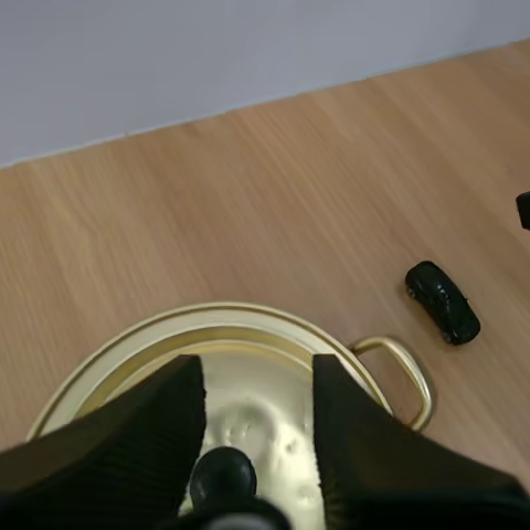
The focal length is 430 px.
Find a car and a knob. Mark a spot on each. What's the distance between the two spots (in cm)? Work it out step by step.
Car: at (442, 301), depth ~ 31.7 cm
Knob: at (221, 476), depth ~ 17.1 cm
Difference across the image ~ 14.7 cm
Depth difference = 31.7 - 17.1 = 14.6 cm
Distance = sqrt(difference across the image**2 + depth difference**2) = sqrt(14.7**2 + 14.6**2) = 20.7 cm
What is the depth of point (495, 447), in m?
0.29
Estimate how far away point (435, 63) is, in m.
0.51
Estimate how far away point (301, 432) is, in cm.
20.8
